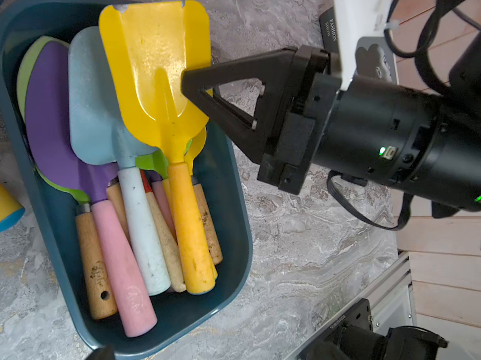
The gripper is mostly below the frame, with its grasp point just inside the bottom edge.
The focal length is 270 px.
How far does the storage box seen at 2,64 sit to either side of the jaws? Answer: Roughly 0.126 metres left.
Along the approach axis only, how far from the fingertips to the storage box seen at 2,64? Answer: The storage box seen at 2,64: 0.117 metres.
